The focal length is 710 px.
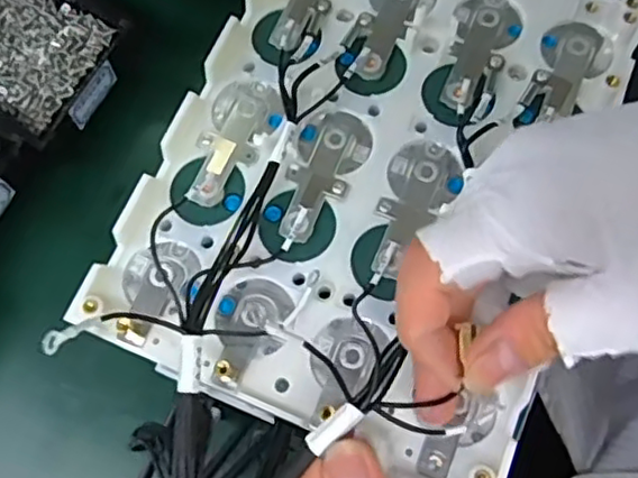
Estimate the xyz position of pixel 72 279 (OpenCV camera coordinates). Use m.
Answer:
(-0.159, 0.026, 0.458)

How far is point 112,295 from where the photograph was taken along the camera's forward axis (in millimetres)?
291

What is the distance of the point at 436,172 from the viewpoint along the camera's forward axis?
0.984 feet

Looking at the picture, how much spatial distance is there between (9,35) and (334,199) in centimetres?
28.8

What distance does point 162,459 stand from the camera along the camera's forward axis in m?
0.261

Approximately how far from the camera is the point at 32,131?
1.419ft

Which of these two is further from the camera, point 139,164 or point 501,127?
point 139,164

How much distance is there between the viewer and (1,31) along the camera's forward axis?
45.9 cm

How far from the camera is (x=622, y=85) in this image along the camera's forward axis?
0.973ft

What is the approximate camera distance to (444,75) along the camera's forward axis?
0.317m

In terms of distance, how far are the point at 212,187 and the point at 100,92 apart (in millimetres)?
190

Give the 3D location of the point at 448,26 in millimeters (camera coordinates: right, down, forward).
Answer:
(60, -99, 325)

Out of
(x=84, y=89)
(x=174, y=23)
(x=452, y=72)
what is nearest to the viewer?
(x=452, y=72)

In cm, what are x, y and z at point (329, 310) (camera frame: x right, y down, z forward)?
(0.4, 2.8, 28.6)

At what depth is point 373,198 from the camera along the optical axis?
30.0 centimetres

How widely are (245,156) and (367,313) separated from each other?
8.6 cm

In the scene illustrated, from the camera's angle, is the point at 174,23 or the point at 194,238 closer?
the point at 194,238

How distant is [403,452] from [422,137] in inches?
5.18

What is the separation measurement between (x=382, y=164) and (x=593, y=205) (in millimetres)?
125

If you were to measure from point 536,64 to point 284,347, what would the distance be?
169mm

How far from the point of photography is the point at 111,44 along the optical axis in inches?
17.80

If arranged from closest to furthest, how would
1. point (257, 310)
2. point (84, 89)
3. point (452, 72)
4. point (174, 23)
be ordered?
point (257, 310)
point (452, 72)
point (84, 89)
point (174, 23)

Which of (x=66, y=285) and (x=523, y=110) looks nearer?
(x=523, y=110)
